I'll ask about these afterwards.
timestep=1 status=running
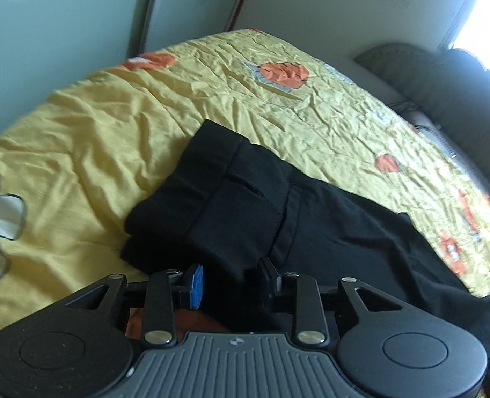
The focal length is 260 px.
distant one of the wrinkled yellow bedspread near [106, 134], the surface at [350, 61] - the surface at [350, 61]
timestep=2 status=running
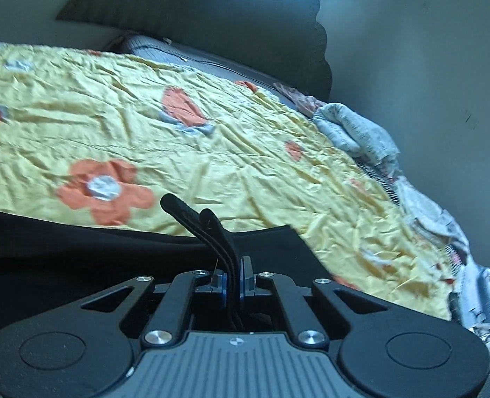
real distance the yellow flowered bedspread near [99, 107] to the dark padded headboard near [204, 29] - 1242 mm
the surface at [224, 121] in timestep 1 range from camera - 295 mm
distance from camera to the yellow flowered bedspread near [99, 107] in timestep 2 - 325 mm
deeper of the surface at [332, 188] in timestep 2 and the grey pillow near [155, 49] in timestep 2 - the grey pillow near [155, 49] in timestep 2
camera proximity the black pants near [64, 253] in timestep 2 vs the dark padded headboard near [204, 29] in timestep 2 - the black pants
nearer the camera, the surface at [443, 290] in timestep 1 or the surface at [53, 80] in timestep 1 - the surface at [443, 290] in timestep 1
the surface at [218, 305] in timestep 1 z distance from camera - 150 mm
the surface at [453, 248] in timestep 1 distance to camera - 358 mm
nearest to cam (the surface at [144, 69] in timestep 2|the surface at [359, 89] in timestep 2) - the surface at [144, 69] in timestep 2
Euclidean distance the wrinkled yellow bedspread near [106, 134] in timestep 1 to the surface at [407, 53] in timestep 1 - 1561 mm
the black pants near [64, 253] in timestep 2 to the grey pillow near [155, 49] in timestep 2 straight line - 1025 mm
